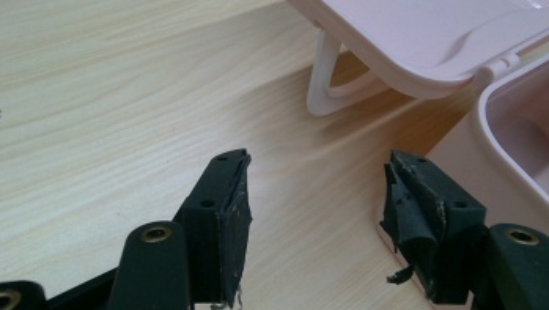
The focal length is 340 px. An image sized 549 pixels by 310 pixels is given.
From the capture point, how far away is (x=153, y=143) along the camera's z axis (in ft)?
0.82

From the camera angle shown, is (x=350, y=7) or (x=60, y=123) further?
(x=60, y=123)

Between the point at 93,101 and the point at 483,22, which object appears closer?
the point at 483,22

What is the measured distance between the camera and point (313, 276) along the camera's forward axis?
219 mm

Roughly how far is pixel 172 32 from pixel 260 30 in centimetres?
7.9

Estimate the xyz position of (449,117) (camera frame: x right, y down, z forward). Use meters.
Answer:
(0.158, -0.034, 0.302)

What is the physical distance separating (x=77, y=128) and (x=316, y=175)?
0.18m

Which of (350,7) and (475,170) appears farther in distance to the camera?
(350,7)

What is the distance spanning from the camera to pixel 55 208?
22.0 centimetres

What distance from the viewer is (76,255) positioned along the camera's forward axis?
208 mm

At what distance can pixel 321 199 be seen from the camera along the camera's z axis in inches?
9.71

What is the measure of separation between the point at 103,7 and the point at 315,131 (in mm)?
219

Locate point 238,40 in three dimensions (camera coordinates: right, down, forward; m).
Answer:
(-0.032, -0.104, 0.312)

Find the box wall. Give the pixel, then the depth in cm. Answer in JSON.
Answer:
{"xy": [499, 121], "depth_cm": 29.9}

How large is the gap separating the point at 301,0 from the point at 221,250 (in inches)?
6.60

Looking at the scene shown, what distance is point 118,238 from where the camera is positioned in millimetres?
216

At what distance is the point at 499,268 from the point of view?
0.06m

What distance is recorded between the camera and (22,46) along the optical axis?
278 millimetres
